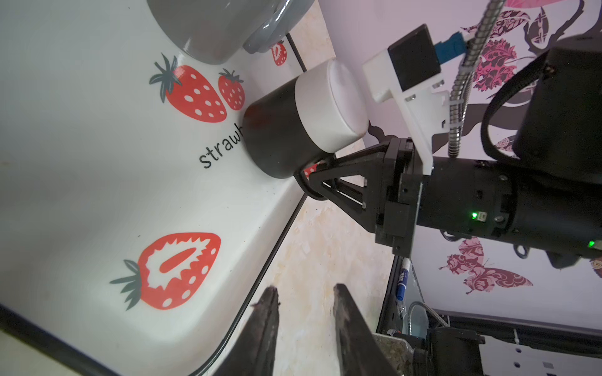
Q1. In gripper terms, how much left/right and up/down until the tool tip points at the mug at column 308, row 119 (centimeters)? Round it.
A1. right: 1 / up: 5

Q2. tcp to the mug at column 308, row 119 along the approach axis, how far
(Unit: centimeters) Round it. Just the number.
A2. 12

